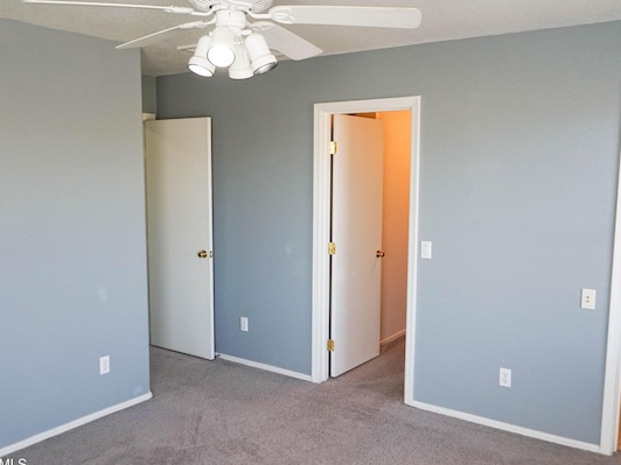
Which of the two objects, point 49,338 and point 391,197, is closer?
point 49,338

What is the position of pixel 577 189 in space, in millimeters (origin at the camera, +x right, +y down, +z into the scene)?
(1442, -233, 3052)

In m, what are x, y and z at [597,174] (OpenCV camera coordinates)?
(1.52, -0.31, 2.99)

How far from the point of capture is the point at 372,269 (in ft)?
15.0

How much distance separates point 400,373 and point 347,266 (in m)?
0.93

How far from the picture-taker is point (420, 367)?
3.67 m

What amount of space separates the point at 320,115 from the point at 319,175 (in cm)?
41

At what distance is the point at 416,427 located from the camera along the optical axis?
3438 mm

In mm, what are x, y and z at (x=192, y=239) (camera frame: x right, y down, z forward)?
(-949, 56, 4553)

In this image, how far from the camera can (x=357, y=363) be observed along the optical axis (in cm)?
450

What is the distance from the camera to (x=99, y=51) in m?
3.39

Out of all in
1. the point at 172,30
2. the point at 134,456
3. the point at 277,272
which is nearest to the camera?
the point at 172,30

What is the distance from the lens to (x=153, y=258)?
484 centimetres

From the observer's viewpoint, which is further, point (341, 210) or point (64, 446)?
point (341, 210)

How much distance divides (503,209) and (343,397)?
5.47 feet

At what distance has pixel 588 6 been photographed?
2.64 m

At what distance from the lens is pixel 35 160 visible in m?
3.12

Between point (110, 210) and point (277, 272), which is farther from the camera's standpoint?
point (277, 272)

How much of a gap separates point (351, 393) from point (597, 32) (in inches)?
105

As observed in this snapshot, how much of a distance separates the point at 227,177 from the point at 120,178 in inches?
40.8

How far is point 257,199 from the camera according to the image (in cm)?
430

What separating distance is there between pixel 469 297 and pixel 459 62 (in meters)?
1.41

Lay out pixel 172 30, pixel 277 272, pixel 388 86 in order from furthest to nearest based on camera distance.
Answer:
pixel 277 272 > pixel 388 86 > pixel 172 30
